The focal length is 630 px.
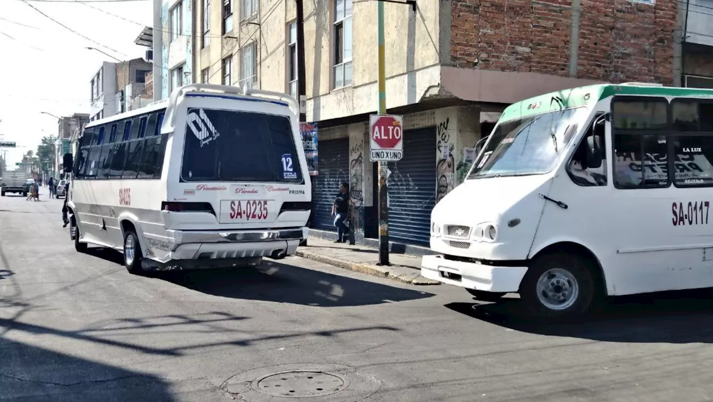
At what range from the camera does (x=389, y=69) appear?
13.7 metres

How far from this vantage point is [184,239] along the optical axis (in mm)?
9023

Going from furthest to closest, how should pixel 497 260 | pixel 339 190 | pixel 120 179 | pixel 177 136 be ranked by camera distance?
pixel 339 190 → pixel 120 179 → pixel 177 136 → pixel 497 260

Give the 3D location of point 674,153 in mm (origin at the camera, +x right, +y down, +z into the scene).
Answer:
(3820, -576, 7598)

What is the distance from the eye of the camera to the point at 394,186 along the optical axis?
1538 cm

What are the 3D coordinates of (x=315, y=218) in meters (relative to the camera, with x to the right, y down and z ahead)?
(-1.28, 0.55, 19.44)

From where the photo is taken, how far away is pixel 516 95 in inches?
496

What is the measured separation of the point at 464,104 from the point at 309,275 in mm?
4749

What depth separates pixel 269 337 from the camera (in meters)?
6.36

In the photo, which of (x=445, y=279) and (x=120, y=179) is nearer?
(x=445, y=279)

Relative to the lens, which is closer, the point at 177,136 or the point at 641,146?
the point at 641,146

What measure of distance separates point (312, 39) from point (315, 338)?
12310 mm

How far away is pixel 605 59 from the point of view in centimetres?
1364

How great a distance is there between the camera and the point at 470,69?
12.1 m

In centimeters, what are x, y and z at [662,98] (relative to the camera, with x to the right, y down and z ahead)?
(367, -122, 757)

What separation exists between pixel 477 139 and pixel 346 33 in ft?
15.7

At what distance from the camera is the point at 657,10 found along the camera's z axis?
46.6ft

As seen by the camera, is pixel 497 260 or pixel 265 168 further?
pixel 265 168

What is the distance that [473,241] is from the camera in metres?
7.09

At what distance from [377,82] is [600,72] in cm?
491

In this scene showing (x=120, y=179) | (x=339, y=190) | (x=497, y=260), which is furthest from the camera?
(x=339, y=190)

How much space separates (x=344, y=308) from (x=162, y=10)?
30055mm

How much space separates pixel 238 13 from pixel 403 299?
17431 mm
